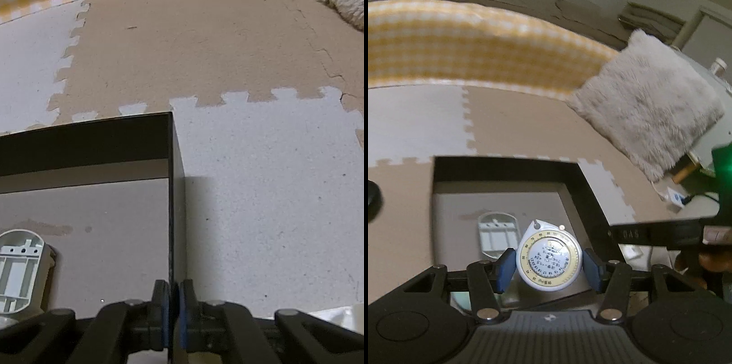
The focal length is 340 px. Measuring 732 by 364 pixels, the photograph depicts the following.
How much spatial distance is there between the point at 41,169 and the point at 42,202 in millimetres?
32

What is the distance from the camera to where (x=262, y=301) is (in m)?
0.20

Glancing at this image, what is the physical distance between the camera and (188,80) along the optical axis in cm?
32.9

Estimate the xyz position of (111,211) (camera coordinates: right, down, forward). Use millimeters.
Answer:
(-53, 22, 252)

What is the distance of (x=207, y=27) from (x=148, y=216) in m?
0.26

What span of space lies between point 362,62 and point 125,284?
0.34 metres

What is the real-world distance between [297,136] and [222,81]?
9.7 cm

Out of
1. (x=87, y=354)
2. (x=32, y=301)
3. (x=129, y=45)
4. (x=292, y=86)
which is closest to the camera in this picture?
(x=87, y=354)

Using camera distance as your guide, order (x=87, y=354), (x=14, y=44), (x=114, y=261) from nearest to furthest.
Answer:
1. (x=87, y=354)
2. (x=114, y=261)
3. (x=14, y=44)

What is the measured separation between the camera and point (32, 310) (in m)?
0.20

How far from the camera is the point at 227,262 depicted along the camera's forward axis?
223 mm

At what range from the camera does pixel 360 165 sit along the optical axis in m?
0.25

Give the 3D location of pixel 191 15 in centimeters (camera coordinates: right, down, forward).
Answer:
(1.3, -21.9, 40.3)

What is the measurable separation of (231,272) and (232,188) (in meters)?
0.07

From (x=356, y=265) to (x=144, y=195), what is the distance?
166 millimetres

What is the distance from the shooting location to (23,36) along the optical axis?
1.468 ft

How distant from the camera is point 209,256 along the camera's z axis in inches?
8.95

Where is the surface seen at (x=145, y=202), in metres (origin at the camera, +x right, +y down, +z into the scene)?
(-0.027, 0.015, 0.253)

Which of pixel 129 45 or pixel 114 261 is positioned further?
pixel 129 45

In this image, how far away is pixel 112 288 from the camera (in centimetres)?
21.9

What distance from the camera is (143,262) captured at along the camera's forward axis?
0.23 meters

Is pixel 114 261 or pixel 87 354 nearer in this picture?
pixel 87 354

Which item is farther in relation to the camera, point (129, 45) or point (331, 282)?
point (129, 45)
